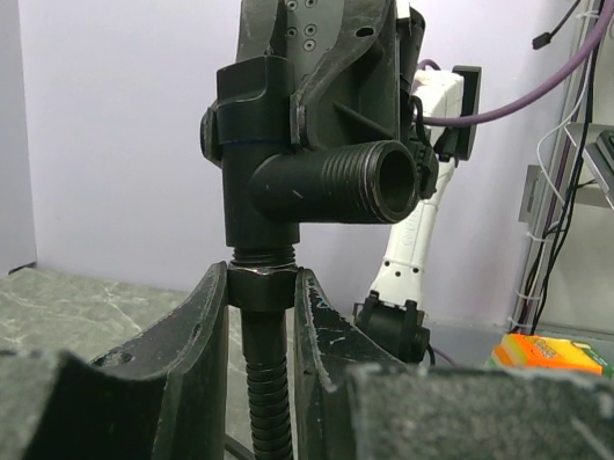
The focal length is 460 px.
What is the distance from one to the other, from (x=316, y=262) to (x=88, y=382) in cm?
86.4

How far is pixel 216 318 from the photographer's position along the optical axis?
10.0cm

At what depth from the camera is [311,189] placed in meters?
0.12

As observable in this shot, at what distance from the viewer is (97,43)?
0.84 metres

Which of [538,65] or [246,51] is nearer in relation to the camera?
[246,51]

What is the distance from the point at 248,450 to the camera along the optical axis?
0.06m

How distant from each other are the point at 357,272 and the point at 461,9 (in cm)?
49.5

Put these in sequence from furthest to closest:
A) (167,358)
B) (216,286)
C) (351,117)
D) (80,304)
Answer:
(80,304) > (351,117) > (216,286) > (167,358)

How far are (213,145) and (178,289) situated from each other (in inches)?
33.56

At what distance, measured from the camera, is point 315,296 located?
0.12m

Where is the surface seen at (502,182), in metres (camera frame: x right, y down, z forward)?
(0.345, -0.084, 0.816)

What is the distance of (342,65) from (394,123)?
0.04 metres

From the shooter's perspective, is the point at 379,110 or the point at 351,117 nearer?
the point at 351,117

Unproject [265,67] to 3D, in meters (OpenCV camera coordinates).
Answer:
(-0.012, -0.048, 0.133)

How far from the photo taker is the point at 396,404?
33 millimetres

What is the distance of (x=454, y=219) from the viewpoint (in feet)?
2.77

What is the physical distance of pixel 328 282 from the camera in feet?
2.96

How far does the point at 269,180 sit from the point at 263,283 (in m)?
0.03

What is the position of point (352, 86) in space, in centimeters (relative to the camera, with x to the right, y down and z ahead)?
(1.9, -6.0, 19.0)

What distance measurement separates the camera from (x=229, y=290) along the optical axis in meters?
0.14

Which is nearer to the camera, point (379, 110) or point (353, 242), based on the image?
point (379, 110)

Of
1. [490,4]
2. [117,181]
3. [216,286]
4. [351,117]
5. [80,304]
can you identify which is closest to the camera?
[216,286]

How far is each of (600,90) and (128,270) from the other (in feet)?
3.19
